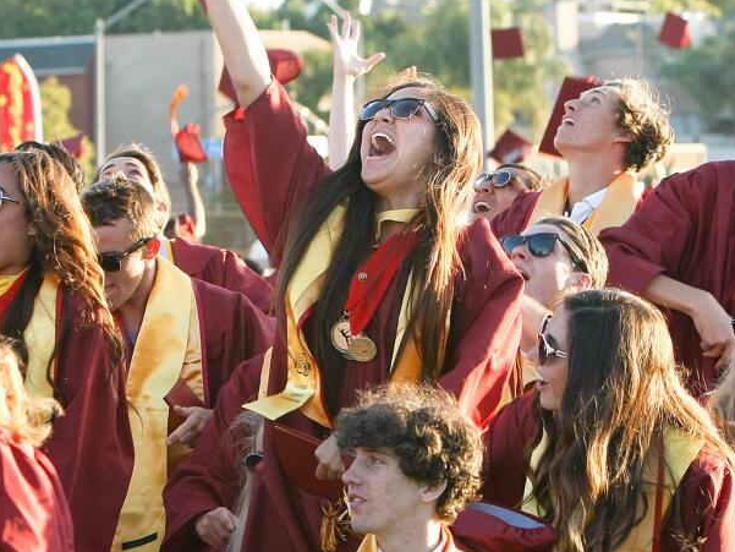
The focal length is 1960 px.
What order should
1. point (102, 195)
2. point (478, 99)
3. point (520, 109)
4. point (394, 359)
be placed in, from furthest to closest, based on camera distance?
point (520, 109) → point (478, 99) → point (102, 195) → point (394, 359)

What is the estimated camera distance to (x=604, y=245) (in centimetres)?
652

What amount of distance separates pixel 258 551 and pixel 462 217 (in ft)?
3.29

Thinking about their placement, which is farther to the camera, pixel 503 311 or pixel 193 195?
pixel 193 195

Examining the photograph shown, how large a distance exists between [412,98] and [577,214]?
88.6 inches

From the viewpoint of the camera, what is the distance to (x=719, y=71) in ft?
185

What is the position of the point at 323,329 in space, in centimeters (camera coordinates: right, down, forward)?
(-11, 14, 498)

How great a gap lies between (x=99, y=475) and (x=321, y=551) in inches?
27.2

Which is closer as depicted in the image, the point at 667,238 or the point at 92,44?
the point at 667,238

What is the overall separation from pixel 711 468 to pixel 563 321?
0.46 metres

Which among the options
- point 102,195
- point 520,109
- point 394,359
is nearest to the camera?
point 394,359

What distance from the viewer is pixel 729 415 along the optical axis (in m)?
5.44

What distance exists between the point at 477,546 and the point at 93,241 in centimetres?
167

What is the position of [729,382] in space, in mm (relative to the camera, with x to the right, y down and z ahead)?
(1000, 293, 5503)

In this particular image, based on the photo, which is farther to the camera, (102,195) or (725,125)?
(725,125)

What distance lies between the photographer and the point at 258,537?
5055 millimetres

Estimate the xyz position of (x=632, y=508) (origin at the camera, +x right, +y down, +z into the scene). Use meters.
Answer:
(0.58, 0.51, 4.39)

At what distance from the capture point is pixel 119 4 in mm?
66896

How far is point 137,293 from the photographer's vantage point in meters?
6.17

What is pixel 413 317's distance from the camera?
491 centimetres

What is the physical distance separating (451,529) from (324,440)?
0.52 m

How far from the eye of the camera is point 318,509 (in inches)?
198

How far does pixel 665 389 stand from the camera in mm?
4528
